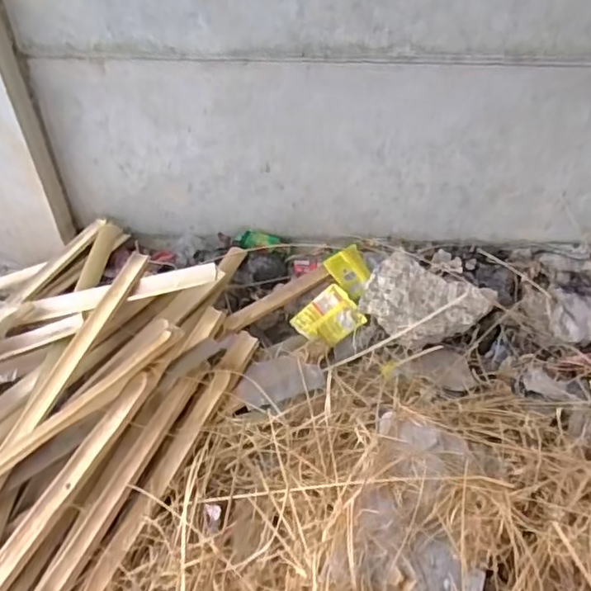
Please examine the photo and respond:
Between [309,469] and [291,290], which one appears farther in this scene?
[291,290]

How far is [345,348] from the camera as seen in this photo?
3.644ft

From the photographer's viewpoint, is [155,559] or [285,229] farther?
[285,229]

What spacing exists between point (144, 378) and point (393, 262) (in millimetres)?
509

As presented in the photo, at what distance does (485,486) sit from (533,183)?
2.010 feet

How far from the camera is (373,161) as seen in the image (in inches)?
43.64

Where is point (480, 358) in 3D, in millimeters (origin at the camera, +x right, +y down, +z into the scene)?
(342, 116, 1087)

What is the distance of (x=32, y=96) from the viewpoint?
1.046 m

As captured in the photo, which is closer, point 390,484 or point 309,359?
point 390,484

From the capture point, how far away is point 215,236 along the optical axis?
48.96 inches

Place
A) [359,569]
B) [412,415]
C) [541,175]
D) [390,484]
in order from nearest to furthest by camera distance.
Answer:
1. [359,569]
2. [390,484]
3. [412,415]
4. [541,175]

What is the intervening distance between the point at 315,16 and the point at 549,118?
444mm

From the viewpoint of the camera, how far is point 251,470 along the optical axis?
91.7 cm

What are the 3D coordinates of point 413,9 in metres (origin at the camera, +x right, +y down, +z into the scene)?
(0.184, -0.447, 0.922)

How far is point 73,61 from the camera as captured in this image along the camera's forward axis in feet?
3.304

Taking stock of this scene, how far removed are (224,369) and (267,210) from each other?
365 mm

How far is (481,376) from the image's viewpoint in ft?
3.493

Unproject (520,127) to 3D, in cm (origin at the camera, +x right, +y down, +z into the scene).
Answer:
(40.1, -29.9, 105.0)

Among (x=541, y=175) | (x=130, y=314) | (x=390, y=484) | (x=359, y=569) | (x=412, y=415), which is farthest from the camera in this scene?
(x=541, y=175)

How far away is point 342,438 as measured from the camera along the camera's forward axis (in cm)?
96.3

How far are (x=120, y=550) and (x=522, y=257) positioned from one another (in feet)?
2.971

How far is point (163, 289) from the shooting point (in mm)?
1000

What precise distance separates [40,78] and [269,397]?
2.250 ft
